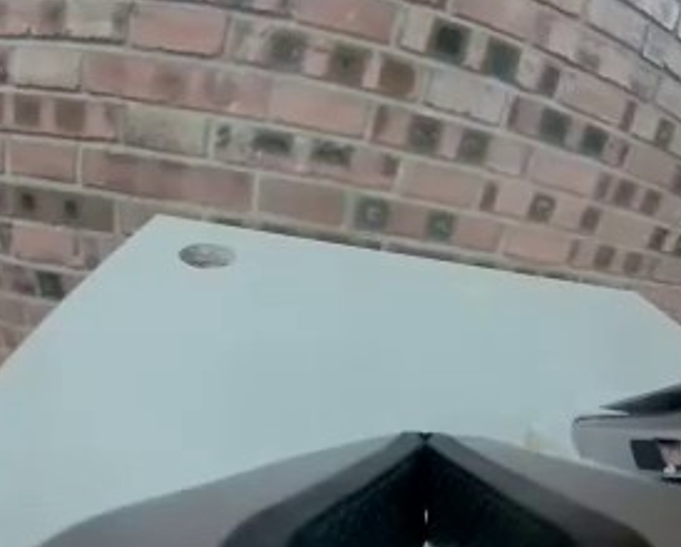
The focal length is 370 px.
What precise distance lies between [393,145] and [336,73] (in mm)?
114

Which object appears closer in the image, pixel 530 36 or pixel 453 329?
pixel 453 329

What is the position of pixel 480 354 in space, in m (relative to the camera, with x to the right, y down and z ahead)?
(0.129, 0.078, 0.331)

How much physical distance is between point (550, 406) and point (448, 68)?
400 millimetres

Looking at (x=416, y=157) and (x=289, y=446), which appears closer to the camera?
(x=289, y=446)

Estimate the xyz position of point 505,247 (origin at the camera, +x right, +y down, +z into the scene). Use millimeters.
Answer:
(251, -39, 532)

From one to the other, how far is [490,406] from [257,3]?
1.574 feet

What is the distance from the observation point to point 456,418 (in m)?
0.253

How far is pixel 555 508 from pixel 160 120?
51.3 cm

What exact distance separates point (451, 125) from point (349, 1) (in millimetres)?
199

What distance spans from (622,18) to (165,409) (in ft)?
2.255

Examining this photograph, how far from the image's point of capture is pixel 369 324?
34.8cm

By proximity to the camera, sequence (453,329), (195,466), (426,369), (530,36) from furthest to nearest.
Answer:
1. (530,36)
2. (453,329)
3. (426,369)
4. (195,466)

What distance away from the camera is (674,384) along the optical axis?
0.315 m

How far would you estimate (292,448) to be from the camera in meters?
0.215

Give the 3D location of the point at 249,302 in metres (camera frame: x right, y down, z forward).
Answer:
(-0.083, 0.026, 0.346)

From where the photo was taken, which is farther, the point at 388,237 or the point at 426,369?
the point at 388,237

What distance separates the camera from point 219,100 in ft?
1.397

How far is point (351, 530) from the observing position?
7.6 cm

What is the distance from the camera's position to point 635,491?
60 mm

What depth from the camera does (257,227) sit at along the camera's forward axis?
501 mm

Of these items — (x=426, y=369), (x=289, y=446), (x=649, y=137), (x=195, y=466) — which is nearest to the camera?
(x=195, y=466)

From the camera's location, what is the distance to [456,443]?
0.097 m
